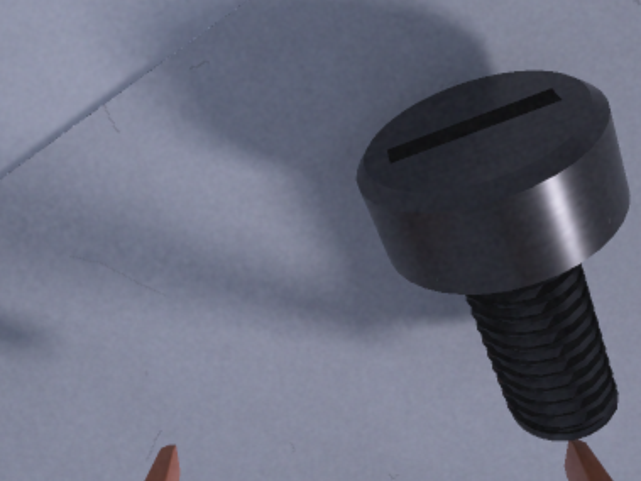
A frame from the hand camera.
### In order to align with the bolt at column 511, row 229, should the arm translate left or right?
Right

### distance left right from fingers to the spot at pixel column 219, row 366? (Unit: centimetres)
Left: 3.1 centimetres

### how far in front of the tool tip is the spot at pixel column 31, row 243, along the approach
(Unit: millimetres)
22 millimetres

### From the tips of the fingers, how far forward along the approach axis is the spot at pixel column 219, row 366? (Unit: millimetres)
23 millimetres

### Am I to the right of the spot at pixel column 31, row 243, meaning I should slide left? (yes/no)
Yes

